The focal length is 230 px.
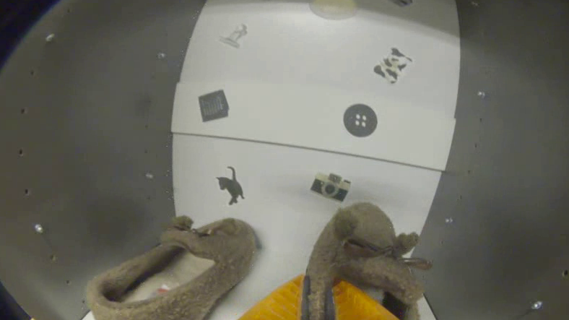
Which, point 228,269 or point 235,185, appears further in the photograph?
point 235,185

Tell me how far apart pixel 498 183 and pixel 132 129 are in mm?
347

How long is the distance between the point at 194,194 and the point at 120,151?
0.130m

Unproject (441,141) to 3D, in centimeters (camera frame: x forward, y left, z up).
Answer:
(22.1, -17.7, 2.9)

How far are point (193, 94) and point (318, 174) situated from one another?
192 mm

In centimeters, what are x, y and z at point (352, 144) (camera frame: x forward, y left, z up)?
(24.2, -7.2, 2.1)

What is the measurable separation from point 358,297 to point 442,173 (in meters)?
0.207

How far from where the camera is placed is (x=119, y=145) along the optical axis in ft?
0.607

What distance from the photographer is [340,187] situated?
0.825 ft

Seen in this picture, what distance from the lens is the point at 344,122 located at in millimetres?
241

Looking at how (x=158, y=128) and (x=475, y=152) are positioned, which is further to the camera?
(x=158, y=128)

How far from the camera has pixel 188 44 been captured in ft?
0.838

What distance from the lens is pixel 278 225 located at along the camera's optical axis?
27.3cm

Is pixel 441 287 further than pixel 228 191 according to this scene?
No

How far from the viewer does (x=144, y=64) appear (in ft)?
0.629

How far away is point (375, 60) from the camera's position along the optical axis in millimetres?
225

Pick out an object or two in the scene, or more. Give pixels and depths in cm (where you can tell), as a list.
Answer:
- fuzzy brown slipper [176, 282]
- button [361, 120]: 23.7 cm
- cat [232, 185]: 27.8 cm
- open shoe cabinet [82, 139]

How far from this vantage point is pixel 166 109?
255 mm
